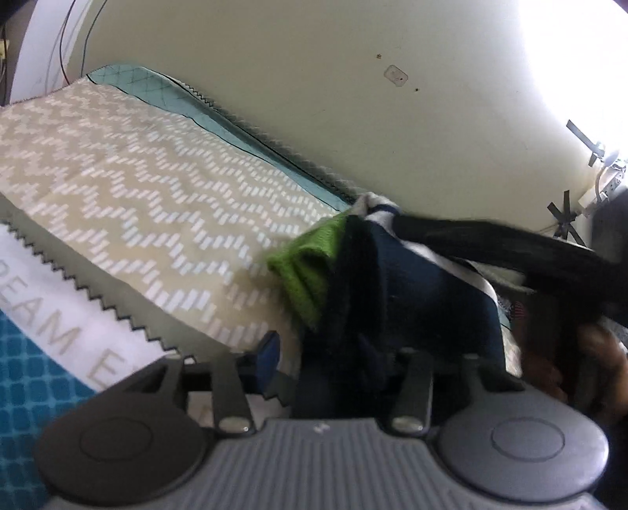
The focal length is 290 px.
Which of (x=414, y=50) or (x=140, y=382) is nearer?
(x=140, y=382)

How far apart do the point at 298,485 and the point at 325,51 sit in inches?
20.31

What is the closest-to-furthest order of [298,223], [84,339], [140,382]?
[140,382] < [84,339] < [298,223]

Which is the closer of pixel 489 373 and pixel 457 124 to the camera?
pixel 489 373

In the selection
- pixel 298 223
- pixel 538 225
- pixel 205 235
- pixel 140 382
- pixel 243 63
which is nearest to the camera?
pixel 140 382

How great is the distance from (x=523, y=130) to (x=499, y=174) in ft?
0.332

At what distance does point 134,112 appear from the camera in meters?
0.298

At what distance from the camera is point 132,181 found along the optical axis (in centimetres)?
21.6

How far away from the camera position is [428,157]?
44.8 centimetres

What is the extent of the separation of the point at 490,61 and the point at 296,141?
373 mm

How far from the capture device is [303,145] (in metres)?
0.458

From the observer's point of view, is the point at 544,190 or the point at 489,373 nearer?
the point at 489,373

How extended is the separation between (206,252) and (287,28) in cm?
40.9

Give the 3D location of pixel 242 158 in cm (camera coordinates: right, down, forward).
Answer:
(-10.1, -14.2, 35.1)

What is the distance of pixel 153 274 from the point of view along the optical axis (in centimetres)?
17.1

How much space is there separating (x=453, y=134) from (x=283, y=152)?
0.948ft

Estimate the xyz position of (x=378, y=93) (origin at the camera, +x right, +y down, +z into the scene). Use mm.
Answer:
(94, -281, 403)

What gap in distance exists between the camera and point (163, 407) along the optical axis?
2.37 inches

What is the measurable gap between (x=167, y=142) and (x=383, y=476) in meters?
0.361

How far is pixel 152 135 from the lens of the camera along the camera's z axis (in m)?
0.283

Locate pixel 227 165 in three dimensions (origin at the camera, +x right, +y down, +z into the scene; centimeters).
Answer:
(-11.0, -12.1, 31.6)

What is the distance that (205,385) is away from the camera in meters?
0.091

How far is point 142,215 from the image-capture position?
0.651 feet
